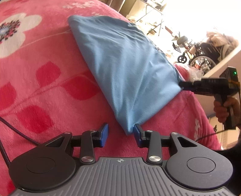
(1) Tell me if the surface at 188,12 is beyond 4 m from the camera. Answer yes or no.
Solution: no
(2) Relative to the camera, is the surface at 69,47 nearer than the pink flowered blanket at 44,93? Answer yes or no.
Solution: no
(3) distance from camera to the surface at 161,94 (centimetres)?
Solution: 22.4 cm
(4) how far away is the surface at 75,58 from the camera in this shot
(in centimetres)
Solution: 19.9 cm
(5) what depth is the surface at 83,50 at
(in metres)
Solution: 0.193 m
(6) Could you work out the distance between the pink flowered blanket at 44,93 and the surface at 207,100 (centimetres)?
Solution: 140.4 cm
